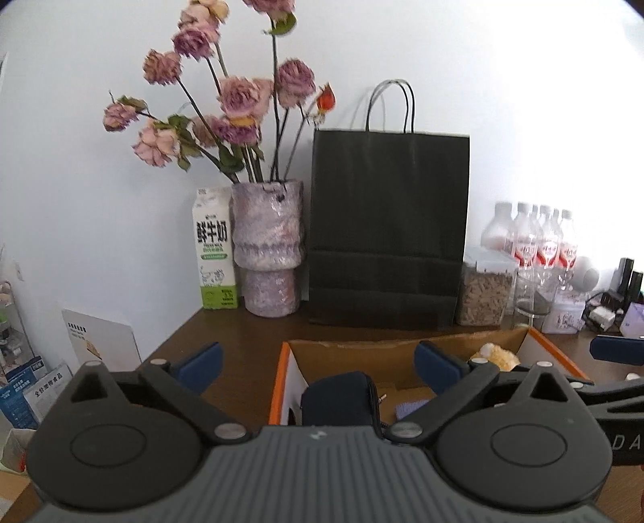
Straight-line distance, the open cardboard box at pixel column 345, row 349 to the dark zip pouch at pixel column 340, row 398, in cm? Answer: 9.0 cm
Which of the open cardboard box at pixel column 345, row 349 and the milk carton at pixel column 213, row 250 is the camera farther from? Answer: the milk carton
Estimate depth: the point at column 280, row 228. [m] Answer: 0.486 m
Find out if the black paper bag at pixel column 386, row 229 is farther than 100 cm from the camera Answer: no
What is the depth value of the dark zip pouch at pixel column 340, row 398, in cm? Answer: 24.6 cm
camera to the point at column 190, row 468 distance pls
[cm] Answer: 4.3 cm
